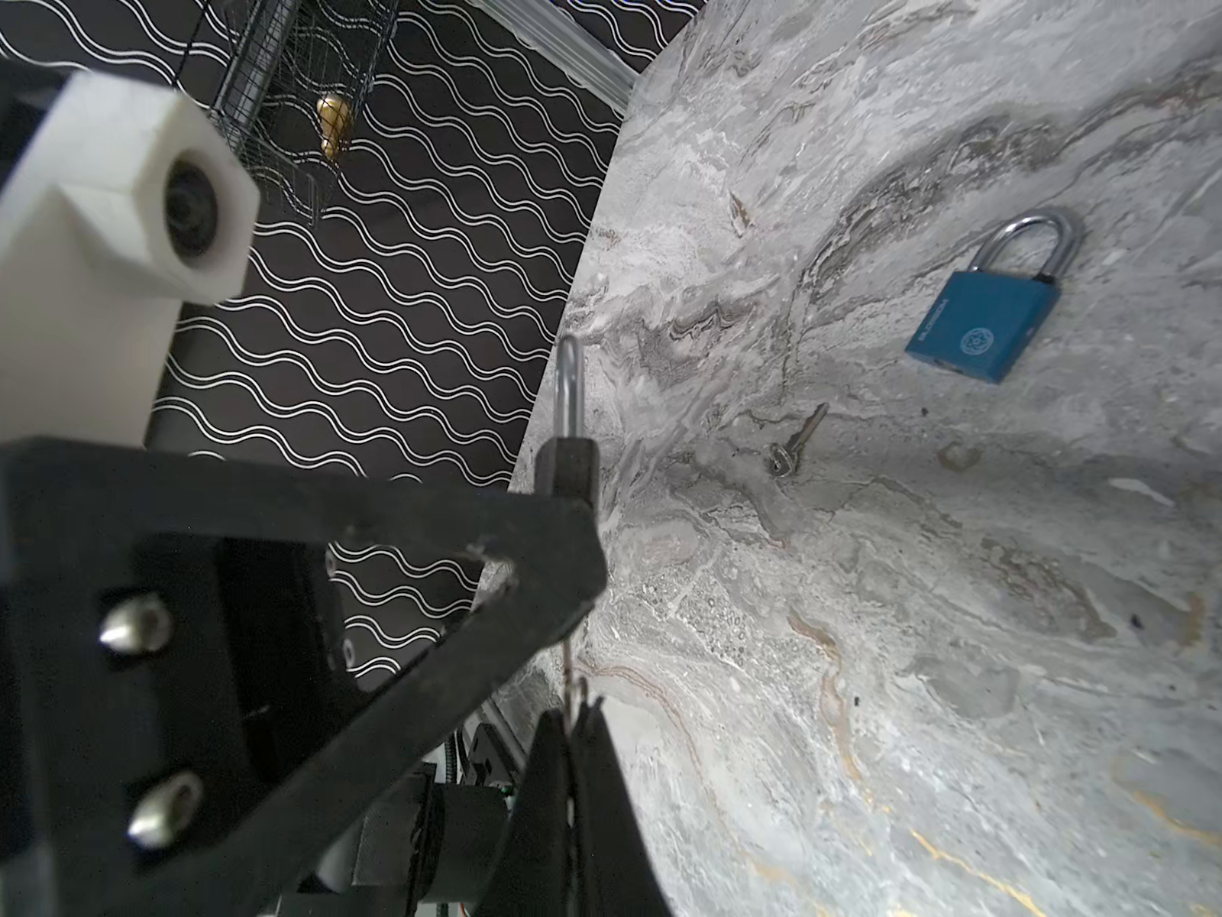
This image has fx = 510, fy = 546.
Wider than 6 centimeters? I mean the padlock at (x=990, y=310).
No
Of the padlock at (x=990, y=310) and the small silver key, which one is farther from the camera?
The small silver key
